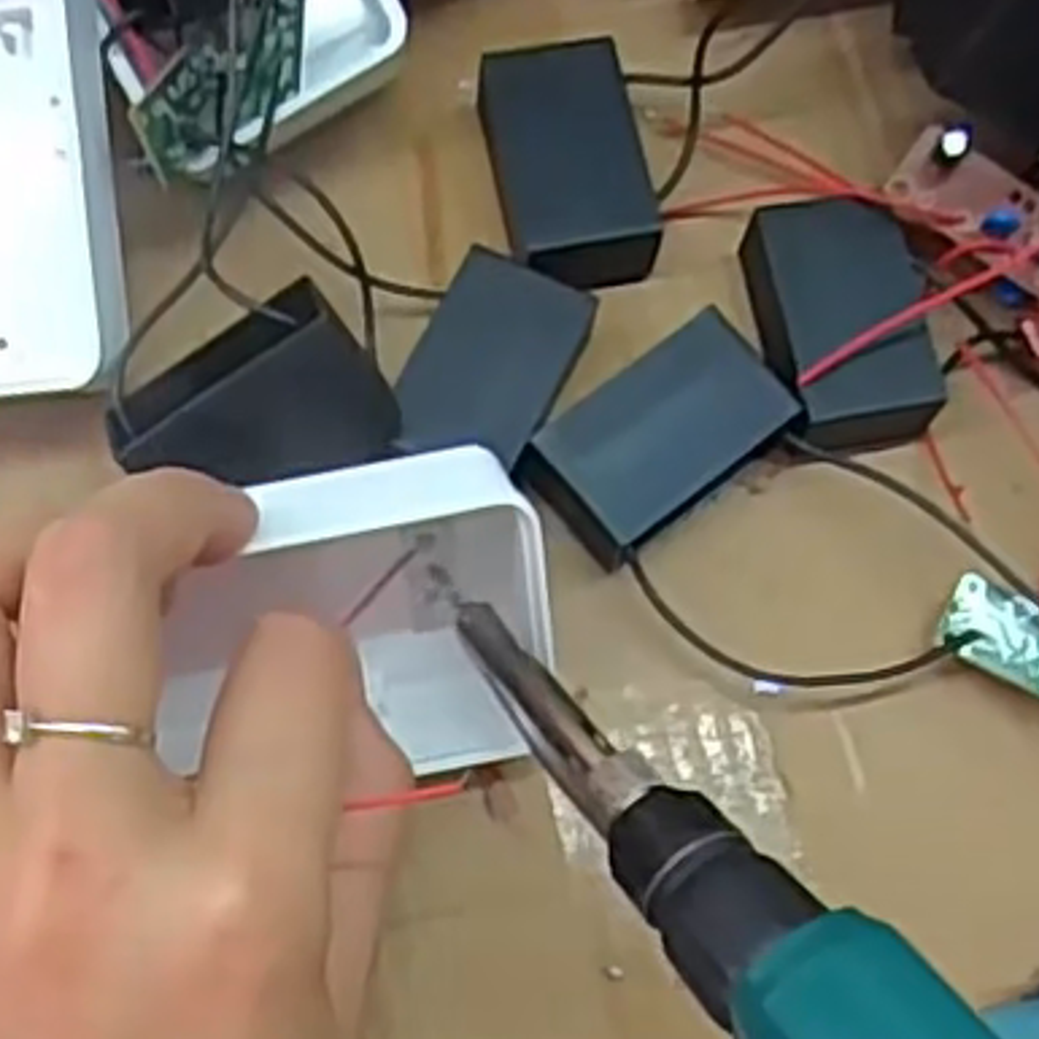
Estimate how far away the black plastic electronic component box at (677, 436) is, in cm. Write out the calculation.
Opposite edges: (558, 514), (758, 353)
Physical span ≈ 5.1 cm
Span in pixels = √((758 − 558)² + (514 − 353)²) = 257 px
Focal length ≈ 1530 px
Distance from the camera = focal length × physical span ÷ span in pixels = 1530 × 5.1 ÷ 257 = 30.4 cm
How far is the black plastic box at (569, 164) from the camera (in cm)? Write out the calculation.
Opposite edges: (542, 45), (599, 289)
Physical span ≈ 5.3 cm
Span in pixels = √((599 − 542)² + (289 − 45)²) = 251 px
Distance from the camera = focal length × physical span ÷ span in pixels = 1530 × 5.3 ÷ 251 = 32.3 cm
